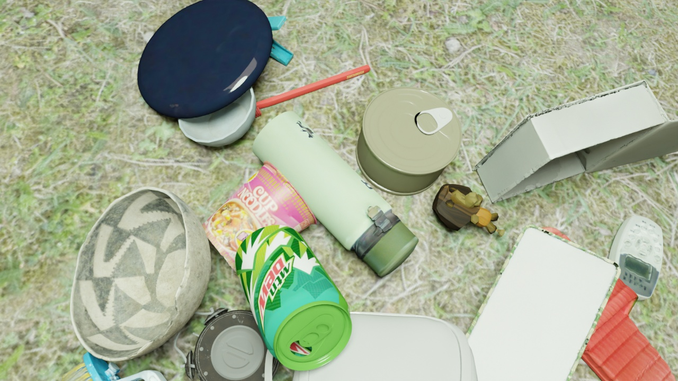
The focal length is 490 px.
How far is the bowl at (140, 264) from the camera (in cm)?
52.2
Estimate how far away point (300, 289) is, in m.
0.445
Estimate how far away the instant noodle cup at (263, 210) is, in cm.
56.9
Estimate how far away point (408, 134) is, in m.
0.607
